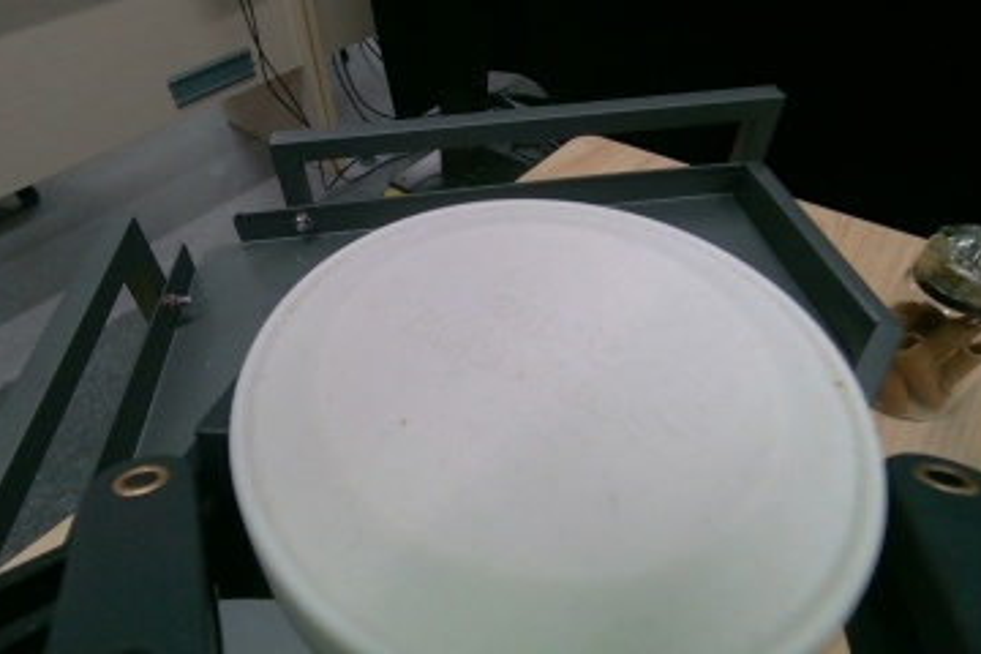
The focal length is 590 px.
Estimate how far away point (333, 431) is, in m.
0.070
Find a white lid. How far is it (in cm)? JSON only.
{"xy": [557, 461], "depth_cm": 6.7}
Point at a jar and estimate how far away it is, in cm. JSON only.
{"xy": [955, 306], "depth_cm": 29.8}
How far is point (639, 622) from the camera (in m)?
0.055
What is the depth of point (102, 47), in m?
1.130
